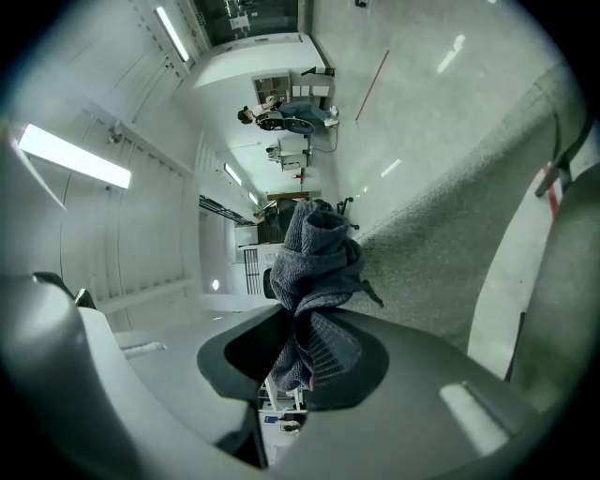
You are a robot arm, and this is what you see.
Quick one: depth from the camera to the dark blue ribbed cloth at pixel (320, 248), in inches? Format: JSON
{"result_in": 3.6}
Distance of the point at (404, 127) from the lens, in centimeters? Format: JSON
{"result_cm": 70.5}
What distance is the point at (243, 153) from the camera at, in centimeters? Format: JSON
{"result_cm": 341.4}
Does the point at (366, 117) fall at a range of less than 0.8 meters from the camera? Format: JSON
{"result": false}
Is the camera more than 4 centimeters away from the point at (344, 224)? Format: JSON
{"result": true}
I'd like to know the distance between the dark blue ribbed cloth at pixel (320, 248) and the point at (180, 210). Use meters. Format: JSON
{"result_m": 3.044}
